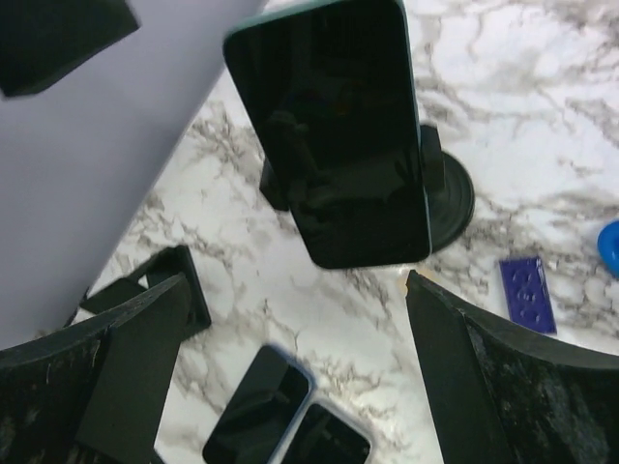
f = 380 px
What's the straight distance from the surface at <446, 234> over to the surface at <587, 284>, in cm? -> Approx. 11.7 cm
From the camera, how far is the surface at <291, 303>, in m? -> Approx. 0.408 m
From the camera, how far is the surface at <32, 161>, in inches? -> Approx. 17.4 in
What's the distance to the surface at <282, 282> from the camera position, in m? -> Approx. 0.417 m
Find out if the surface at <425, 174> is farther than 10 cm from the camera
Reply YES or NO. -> YES
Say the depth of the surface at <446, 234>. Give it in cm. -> Approx. 34.7 cm
